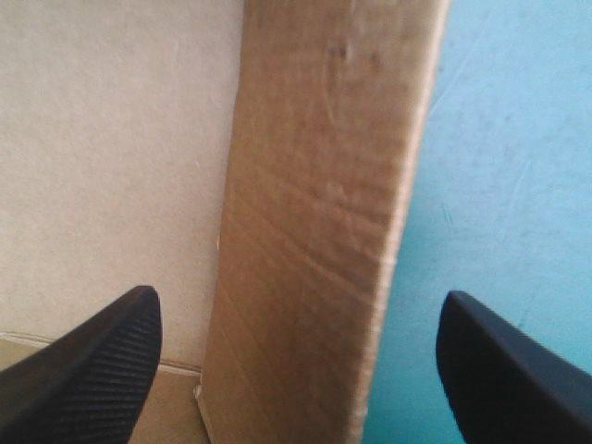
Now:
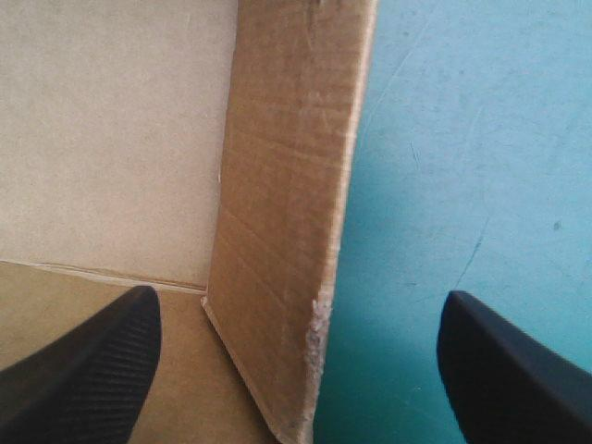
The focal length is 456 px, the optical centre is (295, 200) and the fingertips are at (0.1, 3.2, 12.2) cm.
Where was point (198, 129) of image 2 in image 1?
[188, 180]
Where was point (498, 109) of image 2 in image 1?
[550, 164]
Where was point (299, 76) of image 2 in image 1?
[314, 154]
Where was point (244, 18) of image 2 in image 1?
[247, 55]
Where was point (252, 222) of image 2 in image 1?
[252, 323]
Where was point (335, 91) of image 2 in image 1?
[366, 191]
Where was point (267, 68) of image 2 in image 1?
[274, 130]
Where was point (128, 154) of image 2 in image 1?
[104, 208]
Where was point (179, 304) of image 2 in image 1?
[163, 392]
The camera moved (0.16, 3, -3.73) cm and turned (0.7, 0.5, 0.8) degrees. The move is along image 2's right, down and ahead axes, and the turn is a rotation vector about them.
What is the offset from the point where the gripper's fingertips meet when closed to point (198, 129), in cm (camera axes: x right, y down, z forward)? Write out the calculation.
Match in image 1: (188, 180)
Lens distortion: small
Corrected for the turn = (188, 180) rotated by (-0.7, -0.5, -0.8) degrees = (184, 187)
Shift in y = 187 - 129 = 58 px
Pixels from centre = 187 - 200 = -13 px
Depth = (focal length * move down - pixels from centre * move ahead) / shift = (456 * 3 - (-13) * (-3.73)) / 58 = (1368 - 48.49) / 58 = 1319.51 / 58 = 22.8 cm
Right of the camera = (x - centre x) * depth / focal length = (198 - 295) * 22.8 / 456 = -4.8 cm
Down from the camera = (y - centre y) * depth / focal length = (129 - 200) * 22.8 / 456 = -3.5 cm
From the fingertips = (right, down, depth) - fingertips = (-4.8, -3.5, 22.8) - (0.1, 3.2, 12.2) = (-4.9, -6.7, 10.6) cm
Would closing now pinch that exact spot? no
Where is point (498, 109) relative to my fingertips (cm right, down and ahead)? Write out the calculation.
Match in image 1: (550, 164)
Lens distortion: small
Corrected for the turn = (550, 164) rotated by (-0.7, -0.5, -0.8) degrees = (544, 166)
Shift in y = 166 - 109 = 57 px
Pixels from centre = 166 - 200 = -34 px
Depth = (focal length * move down - pixels from centre * move ahead) / shift = (456 * 3 - (-34) * (-3.73)) / 57 = (1368 - 126.82) / 57 = 1241.18 / 57 = 21.8 cm
Right of the camera = (x - centre x) * depth / focal length = (498 - 295) * 21.8 / 456 = 9.7 cm
Down from the camera = (y - centre y) * depth / focal length = (109 - 200) * 21.8 / 456 = -4.4 cm
From the fingertips = (right, down, depth) - fingertips = (9.7, -4.4, 21.8) - (0.1, 3.2, 12.2) = (9.6, -7.6, 9.6) cm
Would closing now pinch that exact spot? no
